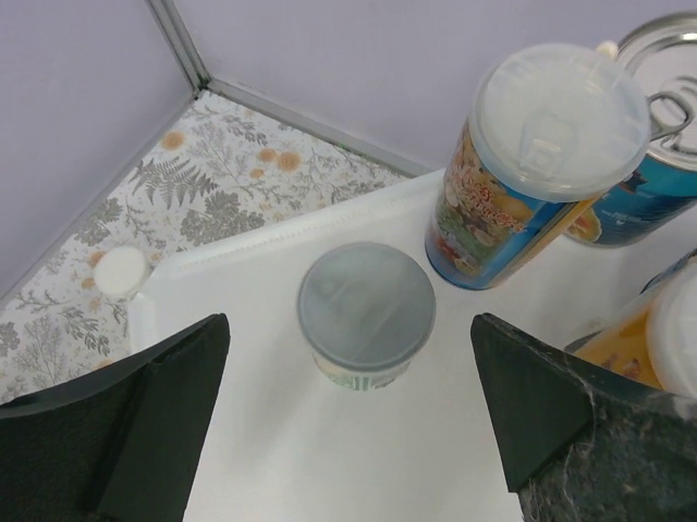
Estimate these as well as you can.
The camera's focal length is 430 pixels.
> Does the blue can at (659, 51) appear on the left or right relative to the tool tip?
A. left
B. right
B.
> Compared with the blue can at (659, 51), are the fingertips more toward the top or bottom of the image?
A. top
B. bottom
B.
